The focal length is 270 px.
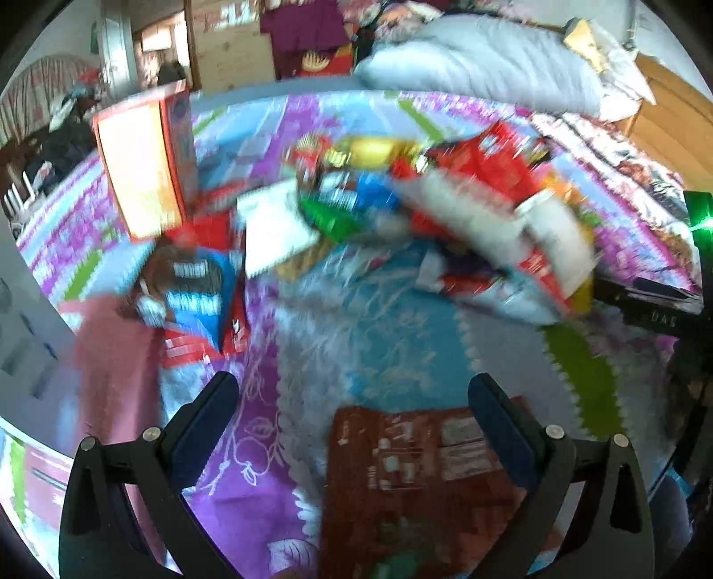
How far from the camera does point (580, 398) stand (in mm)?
131

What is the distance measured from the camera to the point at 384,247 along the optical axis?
20.9cm

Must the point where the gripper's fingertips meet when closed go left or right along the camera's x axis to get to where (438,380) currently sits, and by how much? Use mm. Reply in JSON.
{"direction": "right", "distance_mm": 47}

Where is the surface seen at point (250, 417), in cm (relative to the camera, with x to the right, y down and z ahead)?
(-5.4, 6.2, 12.5)

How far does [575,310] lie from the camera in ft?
0.564

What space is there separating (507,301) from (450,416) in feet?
0.305

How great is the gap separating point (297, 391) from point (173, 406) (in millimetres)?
76

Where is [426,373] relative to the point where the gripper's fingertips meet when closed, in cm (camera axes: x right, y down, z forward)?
(4.0, 0.9, 1.7)

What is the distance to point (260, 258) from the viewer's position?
18.5cm

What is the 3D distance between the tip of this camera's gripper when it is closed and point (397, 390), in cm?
3.0

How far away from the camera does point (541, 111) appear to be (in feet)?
1.849

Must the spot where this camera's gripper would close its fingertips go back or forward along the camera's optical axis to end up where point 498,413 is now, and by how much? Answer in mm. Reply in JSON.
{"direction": "back", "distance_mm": 54}

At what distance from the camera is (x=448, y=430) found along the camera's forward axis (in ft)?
0.407

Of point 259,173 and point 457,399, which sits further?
point 259,173

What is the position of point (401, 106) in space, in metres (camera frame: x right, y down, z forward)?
(0.104, -0.438, 0.514)

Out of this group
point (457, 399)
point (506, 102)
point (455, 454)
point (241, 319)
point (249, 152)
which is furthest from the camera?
point (506, 102)

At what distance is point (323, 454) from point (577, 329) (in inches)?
8.03

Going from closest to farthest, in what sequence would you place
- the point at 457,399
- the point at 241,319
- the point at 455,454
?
the point at 455,454 → the point at 457,399 → the point at 241,319

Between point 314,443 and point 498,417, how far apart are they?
0.284 feet

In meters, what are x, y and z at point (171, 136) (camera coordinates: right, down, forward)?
(-0.157, -0.137, 0.164)

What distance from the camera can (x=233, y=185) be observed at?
0.738 feet

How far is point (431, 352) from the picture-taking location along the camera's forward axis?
0.514 feet

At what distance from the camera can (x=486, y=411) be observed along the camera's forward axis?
0.085 meters

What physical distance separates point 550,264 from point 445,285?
0.285 ft

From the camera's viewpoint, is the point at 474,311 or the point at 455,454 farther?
the point at 474,311

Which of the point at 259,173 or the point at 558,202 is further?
the point at 259,173

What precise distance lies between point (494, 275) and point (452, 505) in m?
0.149
